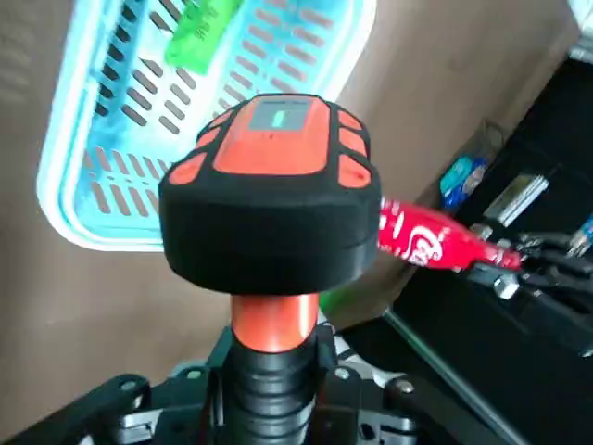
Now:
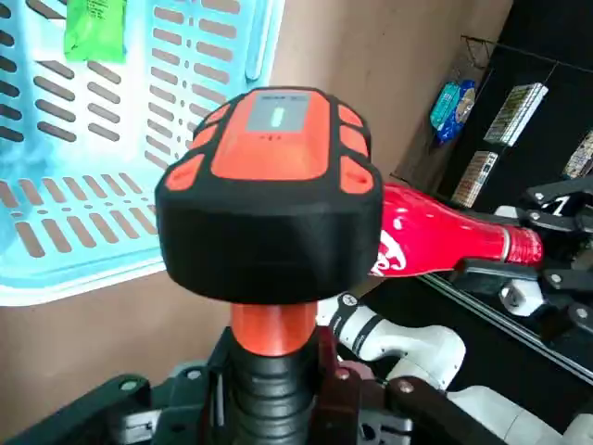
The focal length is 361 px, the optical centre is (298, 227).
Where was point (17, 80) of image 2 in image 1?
[120, 68]
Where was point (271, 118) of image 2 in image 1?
moved
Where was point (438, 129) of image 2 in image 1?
[445, 194]
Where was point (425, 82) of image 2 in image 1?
[443, 151]
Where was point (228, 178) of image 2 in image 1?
moved
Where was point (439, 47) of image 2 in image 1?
[462, 124]
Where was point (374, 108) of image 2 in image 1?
[393, 161]
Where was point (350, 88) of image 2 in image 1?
[377, 140]
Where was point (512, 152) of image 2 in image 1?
[506, 232]
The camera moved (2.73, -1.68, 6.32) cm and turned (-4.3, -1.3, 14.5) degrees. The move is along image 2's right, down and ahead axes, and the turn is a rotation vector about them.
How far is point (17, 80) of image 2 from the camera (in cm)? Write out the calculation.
In image 1: (120, 68)
Lens distortion: small
With the camera's turn undone = (120, 68) rotated by (4.3, 1.3, -14.5) degrees = (87, 87)
Parallax in x = 87 - 17 = 70 px
Pixels from centre = 87 - 298 = -211 px
Depth = (focal length · move right - pixels from centre · move ahead) / parallax = (361 · 2.73 - (-211) · 6.32) / 70 = (985.53 - (-1333.52)) / 70 = 2319.05 / 70 = 33.1 cm
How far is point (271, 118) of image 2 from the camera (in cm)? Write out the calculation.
In image 1: it moved, so can't triangulate
Depth ≈ 12.8 cm
